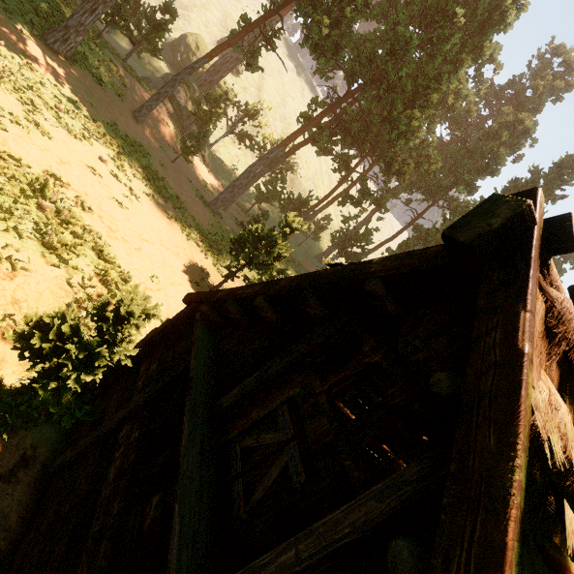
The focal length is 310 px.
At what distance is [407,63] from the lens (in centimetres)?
2137

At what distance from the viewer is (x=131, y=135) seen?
1995 cm

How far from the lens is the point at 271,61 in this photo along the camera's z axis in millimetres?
66587

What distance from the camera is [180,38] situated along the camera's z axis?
39.3 m

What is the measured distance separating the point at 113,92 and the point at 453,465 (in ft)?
85.4

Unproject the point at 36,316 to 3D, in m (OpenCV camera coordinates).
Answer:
(-4.56, 0.53, 5.52)

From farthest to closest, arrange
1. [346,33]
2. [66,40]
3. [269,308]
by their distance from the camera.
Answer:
[346,33], [66,40], [269,308]

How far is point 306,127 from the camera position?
25.4 meters

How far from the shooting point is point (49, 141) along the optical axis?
11784mm

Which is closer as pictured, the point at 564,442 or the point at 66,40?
the point at 564,442

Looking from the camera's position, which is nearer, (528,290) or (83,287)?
(528,290)

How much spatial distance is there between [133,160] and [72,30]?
665 cm

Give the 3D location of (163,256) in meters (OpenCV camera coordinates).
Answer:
(-5.45, -1.34, 13.48)

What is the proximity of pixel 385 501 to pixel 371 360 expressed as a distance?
4.44ft

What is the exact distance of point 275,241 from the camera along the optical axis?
15245 mm

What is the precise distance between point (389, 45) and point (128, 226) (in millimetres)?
19606

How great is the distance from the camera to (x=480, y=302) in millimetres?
2417

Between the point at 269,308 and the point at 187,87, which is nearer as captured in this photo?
the point at 269,308

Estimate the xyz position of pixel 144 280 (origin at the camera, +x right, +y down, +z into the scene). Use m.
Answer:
(-5.07, -0.23, 10.90)

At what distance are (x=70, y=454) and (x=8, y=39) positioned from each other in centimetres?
1839

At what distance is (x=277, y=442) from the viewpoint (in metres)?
3.49

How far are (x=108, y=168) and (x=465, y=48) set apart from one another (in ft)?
80.1

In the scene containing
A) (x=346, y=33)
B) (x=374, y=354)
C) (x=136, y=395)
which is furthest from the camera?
(x=346, y=33)
